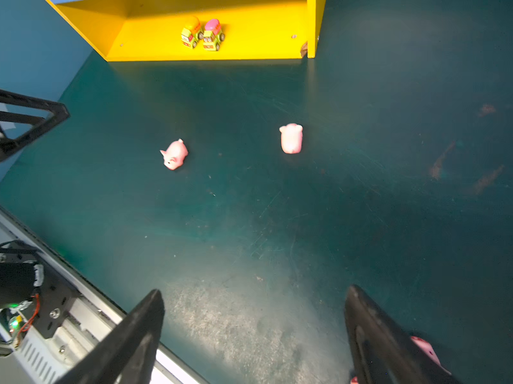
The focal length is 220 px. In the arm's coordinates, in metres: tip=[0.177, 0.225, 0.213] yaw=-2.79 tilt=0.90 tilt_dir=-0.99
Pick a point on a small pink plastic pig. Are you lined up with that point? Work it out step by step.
Small pink plastic pig: at (175, 154)
Where the gripper would land, going straight down: (288, 283)
Offset right in the picture ~ -0.171 m
Offset up in the picture ~ 0.184 m
Picture right, in the arm's axes = (cos(yaw), sin(yaw)) = (cos(-2.79), sin(-2.79)) = (-0.939, -0.344)
Picture up, in the arm's axes = (-sin(yaw), cos(yaw)) = (0.344, -0.939)
Move = offset right * picture right + offset up * picture up = -0.171 * (-0.939, -0.344) + 0.184 * (0.344, -0.939) = (0.224, -0.114) m
New position = tip + move = (0.177, 0.225) + (0.224, -0.114) = (0.401, 0.111) m
Length of the move = sqrt(0.224**2 + (-0.114)**2) = 0.251 m
Lined up (within 0.02 m)? 0.251 >= 0.02, so no
